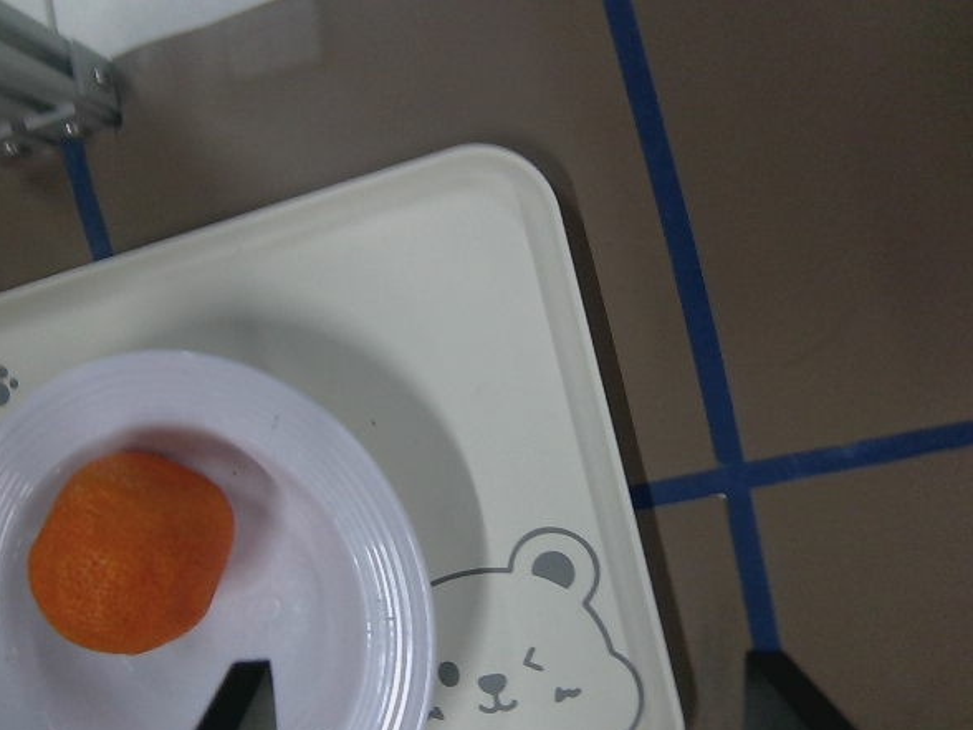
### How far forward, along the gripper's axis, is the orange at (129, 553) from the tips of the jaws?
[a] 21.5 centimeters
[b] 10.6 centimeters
b

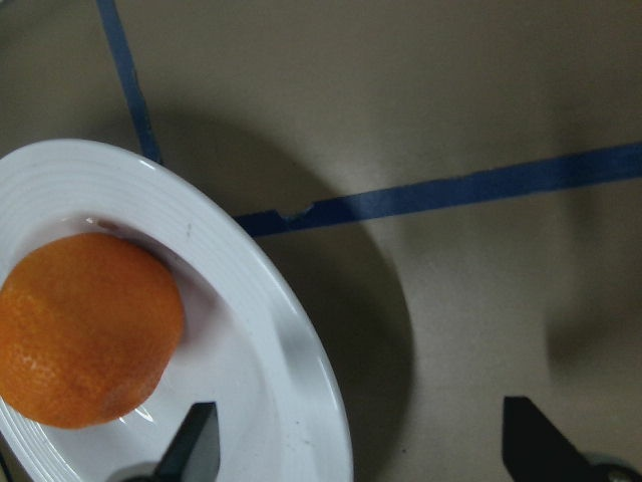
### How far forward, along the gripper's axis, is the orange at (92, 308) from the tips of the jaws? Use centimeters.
1.1 centimeters.

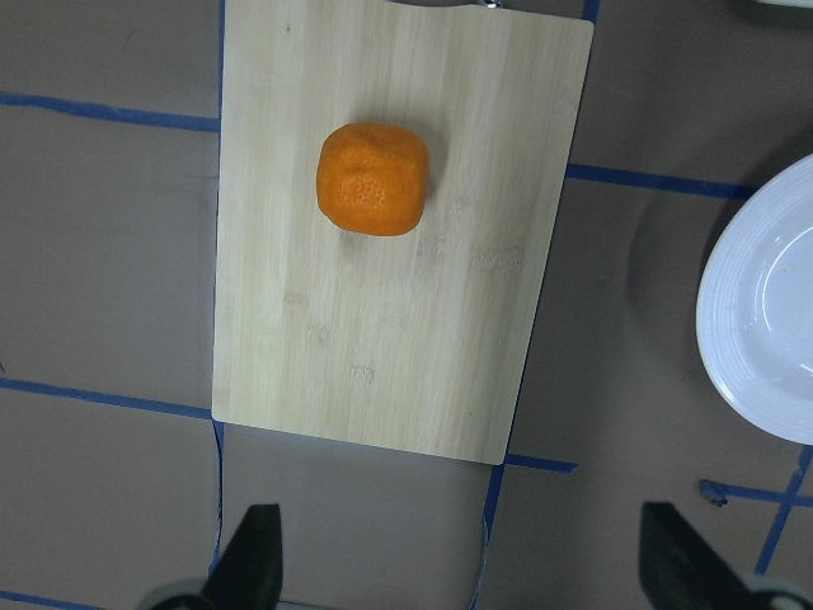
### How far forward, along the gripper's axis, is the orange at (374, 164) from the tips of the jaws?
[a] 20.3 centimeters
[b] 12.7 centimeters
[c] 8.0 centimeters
a

